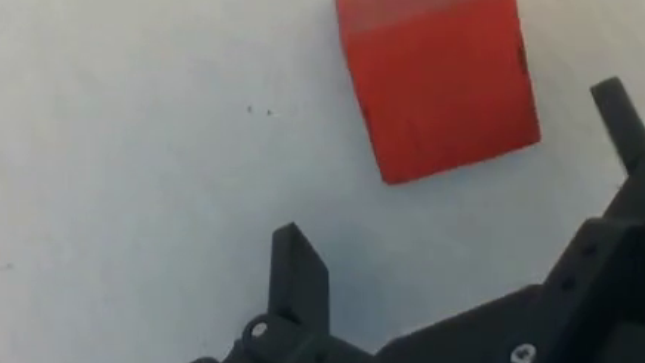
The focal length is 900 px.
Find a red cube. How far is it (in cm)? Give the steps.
Pixel: (432, 33)
Endpoints: (354, 87), (523, 38)
Span in the image = √((523 - 354)² + (87 - 38)²) = 176 px
Real span ≈ 4.8 cm
Distance from the camera = focal length · real span / span in the image = 900 · 4.8 / 176 = 24.5 cm
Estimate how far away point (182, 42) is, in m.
0.30
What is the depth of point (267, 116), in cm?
31.2
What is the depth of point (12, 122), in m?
0.31
